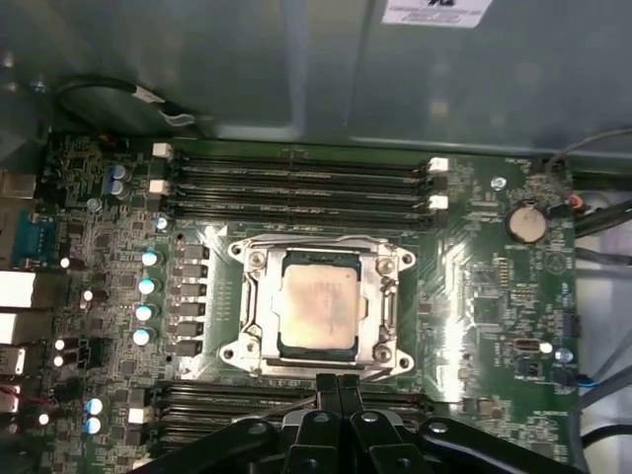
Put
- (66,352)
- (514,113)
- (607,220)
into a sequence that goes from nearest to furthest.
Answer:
(514,113), (66,352), (607,220)

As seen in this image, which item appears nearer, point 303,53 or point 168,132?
point 303,53

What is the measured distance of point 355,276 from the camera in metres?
0.207

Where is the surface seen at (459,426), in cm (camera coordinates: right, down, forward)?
(4.1, 5.1, 10.8)

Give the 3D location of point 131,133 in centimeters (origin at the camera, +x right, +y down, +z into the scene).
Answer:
(-10.4, -6.1, 22.2)

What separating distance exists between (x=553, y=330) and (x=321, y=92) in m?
0.177

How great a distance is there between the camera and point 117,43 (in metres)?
0.148

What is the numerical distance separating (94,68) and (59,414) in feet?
0.561

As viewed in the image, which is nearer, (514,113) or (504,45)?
(504,45)

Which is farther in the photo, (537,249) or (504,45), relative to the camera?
(537,249)

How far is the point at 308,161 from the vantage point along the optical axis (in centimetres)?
22.0

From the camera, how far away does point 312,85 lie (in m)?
0.166

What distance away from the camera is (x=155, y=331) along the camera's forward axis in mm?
209

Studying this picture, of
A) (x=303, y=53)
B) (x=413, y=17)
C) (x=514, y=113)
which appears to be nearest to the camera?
(x=413, y=17)

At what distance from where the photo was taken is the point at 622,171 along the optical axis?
0.781 feet

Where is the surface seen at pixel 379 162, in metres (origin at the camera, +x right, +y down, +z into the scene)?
(0.037, -0.044, 0.221)

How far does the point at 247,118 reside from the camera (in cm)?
20.8

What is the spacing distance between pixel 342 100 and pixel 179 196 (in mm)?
101

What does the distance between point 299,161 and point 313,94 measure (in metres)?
0.052

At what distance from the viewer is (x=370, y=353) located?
203 mm

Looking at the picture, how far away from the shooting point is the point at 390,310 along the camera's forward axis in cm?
20.8

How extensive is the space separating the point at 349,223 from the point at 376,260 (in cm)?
2.5

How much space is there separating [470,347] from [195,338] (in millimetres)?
149
